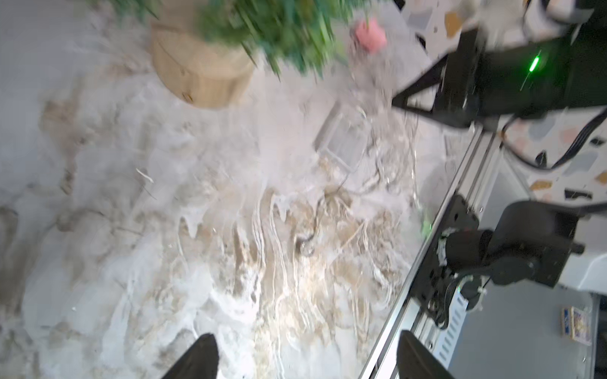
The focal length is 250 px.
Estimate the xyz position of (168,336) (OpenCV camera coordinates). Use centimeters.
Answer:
(-11.6, 11.8, 21.3)

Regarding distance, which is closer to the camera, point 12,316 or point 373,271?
point 12,316

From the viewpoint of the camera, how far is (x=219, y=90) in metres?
0.243

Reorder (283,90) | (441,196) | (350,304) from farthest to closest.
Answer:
1. (441,196)
2. (283,90)
3. (350,304)

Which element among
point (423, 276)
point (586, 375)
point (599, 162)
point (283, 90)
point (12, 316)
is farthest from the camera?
point (586, 375)

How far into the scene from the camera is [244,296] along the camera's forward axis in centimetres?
24.7

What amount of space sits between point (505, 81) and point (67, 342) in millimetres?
393

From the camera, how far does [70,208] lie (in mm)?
203

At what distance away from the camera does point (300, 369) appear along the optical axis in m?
0.257

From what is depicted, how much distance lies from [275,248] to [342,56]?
282 mm

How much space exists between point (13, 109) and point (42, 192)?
6.4cm

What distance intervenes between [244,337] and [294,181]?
0.533 ft

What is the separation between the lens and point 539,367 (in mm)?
452

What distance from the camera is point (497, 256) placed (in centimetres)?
28.9

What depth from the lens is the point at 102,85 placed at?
0.761ft

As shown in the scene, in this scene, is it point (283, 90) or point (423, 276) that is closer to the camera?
point (283, 90)

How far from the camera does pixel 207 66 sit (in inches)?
8.47

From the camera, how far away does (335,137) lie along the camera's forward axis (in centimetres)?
34.2

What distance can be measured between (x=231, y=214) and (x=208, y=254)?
0.137 ft

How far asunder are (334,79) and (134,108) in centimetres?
24.7

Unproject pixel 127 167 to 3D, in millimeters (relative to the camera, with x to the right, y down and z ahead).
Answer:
(-155, -18, 226)

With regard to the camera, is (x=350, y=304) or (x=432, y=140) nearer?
(x=350, y=304)

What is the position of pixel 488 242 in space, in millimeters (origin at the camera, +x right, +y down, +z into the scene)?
(238, 64, 316)
